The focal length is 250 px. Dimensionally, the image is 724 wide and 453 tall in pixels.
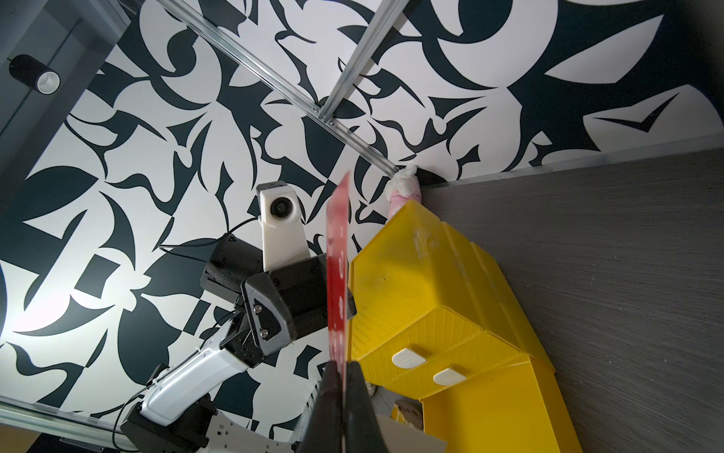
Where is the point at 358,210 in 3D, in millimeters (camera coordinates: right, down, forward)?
(35, -59, 897)

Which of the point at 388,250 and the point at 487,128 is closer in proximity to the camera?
the point at 388,250

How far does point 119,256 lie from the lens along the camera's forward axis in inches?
26.72

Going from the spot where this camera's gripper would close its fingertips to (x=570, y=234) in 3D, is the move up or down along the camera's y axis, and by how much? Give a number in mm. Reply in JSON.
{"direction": "up", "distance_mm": 42}

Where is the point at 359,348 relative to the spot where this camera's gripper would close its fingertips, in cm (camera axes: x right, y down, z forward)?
(1.4, 10.5, 25.9)

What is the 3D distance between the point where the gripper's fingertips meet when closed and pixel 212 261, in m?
0.259

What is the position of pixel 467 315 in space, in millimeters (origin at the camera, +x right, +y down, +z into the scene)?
(133, 90, 283)

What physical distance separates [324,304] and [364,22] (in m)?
0.458

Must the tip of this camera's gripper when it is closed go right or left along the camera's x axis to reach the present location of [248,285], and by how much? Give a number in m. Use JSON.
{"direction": "left", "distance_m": 0.088}

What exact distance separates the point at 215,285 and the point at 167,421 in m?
0.254

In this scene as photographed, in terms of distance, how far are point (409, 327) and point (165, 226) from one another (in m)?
0.726

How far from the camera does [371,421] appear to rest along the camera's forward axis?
0.065 meters

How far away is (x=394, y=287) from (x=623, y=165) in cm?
39.5

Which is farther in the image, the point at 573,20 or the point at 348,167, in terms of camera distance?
the point at 348,167

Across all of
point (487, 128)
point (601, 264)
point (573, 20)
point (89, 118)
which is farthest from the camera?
point (89, 118)

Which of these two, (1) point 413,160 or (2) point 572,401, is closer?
(2) point 572,401

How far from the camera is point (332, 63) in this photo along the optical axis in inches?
23.19

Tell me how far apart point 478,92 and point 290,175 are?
1.822 ft

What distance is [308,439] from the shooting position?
6.1cm

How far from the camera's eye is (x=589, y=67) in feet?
1.120

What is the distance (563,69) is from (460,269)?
0.998 ft

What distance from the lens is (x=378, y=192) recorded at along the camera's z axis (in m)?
0.917

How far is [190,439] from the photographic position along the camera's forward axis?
1.331 feet

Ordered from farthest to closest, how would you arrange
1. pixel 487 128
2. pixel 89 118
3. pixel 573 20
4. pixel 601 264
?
pixel 89 118, pixel 487 128, pixel 601 264, pixel 573 20

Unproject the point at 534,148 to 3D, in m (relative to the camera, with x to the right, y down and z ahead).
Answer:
(0.373, -0.150, 0.507)

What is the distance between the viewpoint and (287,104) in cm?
79.7

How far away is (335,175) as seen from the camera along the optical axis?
0.862m
